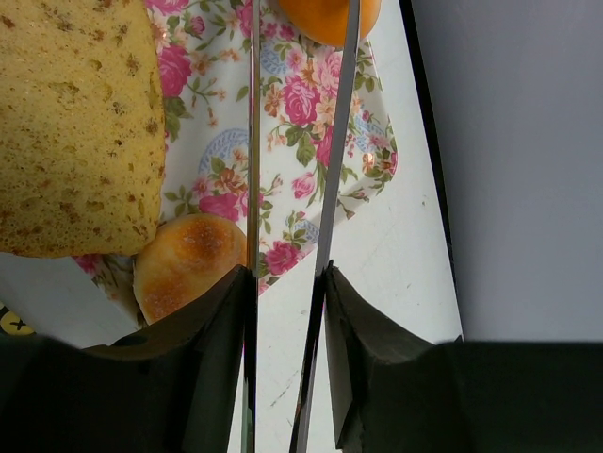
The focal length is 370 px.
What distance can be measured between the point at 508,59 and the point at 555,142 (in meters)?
0.070

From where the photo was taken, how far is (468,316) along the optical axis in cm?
45.1

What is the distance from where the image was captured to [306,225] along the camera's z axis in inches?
10.13

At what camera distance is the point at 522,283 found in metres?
0.365

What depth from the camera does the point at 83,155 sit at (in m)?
0.139

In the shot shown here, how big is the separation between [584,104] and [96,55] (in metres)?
0.283

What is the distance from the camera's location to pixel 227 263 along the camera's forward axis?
0.604 ft

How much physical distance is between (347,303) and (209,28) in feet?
0.533

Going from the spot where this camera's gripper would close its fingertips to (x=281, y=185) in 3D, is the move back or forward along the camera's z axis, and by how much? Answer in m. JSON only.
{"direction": "forward", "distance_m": 0.089}

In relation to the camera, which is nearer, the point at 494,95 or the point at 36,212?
the point at 36,212

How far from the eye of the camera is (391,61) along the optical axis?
27.9cm

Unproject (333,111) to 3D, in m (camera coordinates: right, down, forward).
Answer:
(0.021, -0.082, 0.251)

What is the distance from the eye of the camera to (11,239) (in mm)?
126

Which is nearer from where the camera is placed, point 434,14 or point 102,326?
point 102,326

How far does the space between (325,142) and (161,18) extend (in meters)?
0.121

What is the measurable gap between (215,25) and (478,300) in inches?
15.44

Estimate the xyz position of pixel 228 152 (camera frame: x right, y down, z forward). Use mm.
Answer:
(-42, -45, 210)

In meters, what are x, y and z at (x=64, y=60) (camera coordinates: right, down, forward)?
(-0.085, -0.062, 0.131)

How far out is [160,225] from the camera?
195mm

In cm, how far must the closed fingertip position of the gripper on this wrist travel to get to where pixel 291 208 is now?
10.3

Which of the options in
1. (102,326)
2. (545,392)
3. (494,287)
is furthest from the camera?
(494,287)

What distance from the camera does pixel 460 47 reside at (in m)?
0.286

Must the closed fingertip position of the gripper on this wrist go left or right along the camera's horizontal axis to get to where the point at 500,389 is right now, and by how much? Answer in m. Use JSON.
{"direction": "right", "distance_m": 0.023}

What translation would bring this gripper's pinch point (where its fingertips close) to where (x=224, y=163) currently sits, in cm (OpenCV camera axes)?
(-3.8, -5.6, 6.1)

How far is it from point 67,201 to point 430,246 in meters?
0.320

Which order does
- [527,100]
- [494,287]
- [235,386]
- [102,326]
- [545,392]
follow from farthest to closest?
[494,287] > [527,100] > [102,326] > [235,386] > [545,392]

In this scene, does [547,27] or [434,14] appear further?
[434,14]
